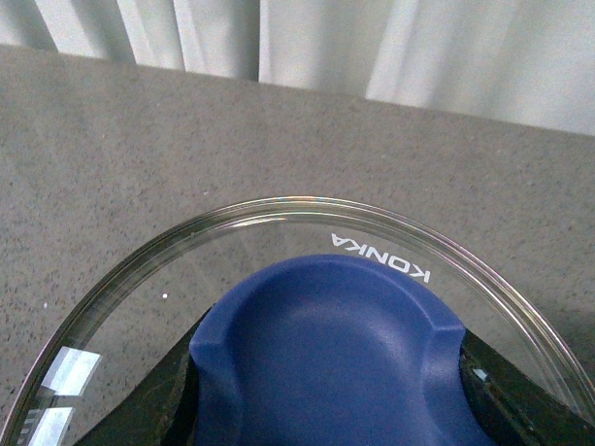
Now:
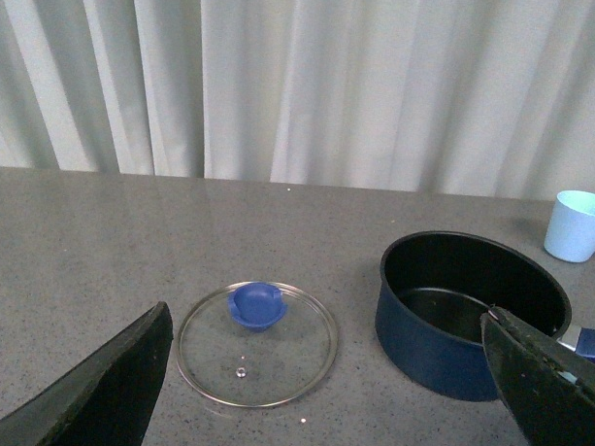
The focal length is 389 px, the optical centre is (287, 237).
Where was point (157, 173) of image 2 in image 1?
[188, 68]
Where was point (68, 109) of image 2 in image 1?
out of view
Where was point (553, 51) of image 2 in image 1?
out of view
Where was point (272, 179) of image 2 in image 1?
[369, 94]
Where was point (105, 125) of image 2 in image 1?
out of view
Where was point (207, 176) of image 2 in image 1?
[262, 79]
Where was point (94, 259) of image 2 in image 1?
[44, 230]
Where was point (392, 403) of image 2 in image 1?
out of view
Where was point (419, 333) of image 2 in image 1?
out of view
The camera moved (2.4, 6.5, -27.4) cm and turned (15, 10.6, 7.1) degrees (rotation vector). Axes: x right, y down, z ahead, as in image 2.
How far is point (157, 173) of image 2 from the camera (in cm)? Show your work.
Match in image 1: (188, 68)
Lens distortion: small
Corrected for the turn = (188, 68) rotated by (-15, -10.6, -7.1) degrees = (103, 189)
Parallax in x = 103 − 157 = -54 px
Pixels from centre = 103 − 287 = -184 px
Depth = (focal length × move right − pixels from centre × move ahead) / parallax = (389 × 2.4 − (-184) × (-27.4)) / (-54) = (933.6 − 5041.6) / (-54) = -4108 / (-54) = 76.1 cm
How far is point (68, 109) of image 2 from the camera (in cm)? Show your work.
Match in image 1: out of view, so can't triangulate
Estimated depth ≈ 68.8 cm
